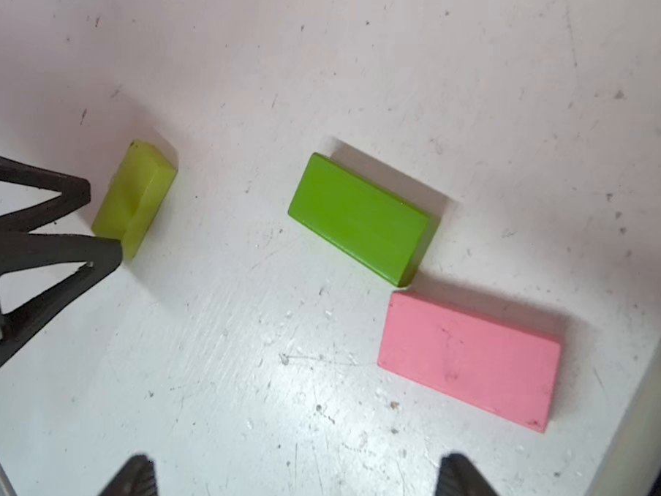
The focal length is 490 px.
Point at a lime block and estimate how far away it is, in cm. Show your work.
Pixel: (142, 196)
Edges: (109, 189), (158, 212)
Size in pixels = sqrt((158 - 109)^2 + (212 - 189)^2) = 54 px
Physical size: about 3.3 cm
Distance from the camera = focal length * physical size / size in pixels = 490 * 3.3 / 54 = 29.9 cm
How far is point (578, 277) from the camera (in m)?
0.173
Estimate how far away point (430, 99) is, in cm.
20.8
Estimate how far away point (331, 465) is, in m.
0.215
